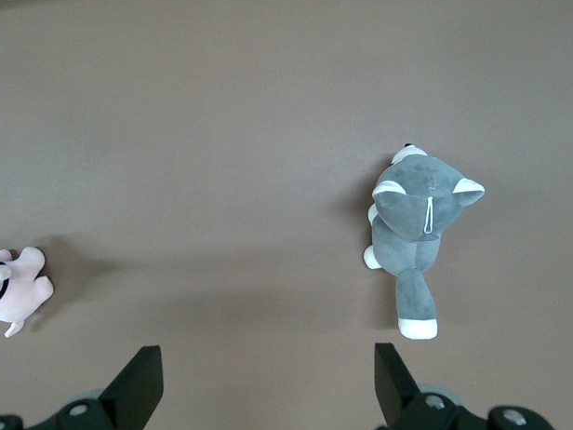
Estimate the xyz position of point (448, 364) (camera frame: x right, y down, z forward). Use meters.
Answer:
(0.278, 0.256, 0.604)

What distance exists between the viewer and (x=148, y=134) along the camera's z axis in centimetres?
61.0

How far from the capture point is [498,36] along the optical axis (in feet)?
1.889

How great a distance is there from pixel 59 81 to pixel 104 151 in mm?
141

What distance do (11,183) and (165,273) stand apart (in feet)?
1.011

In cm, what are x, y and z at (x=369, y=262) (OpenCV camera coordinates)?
(13.7, 7.9, 59.1)

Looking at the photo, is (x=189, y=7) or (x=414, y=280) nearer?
(x=414, y=280)

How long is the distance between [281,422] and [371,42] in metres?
0.663

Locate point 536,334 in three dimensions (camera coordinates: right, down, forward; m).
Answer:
(0.423, 0.203, 0.595)

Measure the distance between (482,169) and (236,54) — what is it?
17.67 inches

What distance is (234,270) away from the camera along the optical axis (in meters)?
0.614

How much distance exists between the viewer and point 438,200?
44.8cm

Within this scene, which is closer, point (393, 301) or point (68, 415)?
point (68, 415)

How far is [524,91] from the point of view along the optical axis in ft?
1.896

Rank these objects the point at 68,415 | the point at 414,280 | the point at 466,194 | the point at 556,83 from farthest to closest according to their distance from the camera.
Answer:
the point at 556,83, the point at 414,280, the point at 466,194, the point at 68,415

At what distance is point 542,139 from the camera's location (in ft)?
1.902

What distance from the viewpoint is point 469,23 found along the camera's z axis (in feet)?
1.893

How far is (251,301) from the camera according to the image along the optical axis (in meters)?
0.616

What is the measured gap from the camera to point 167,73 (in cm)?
60.4

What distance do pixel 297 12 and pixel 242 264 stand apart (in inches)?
16.82

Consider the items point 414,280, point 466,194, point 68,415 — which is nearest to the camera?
point 68,415

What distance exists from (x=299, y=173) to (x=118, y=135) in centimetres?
31.4

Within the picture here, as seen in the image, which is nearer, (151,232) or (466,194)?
(466,194)
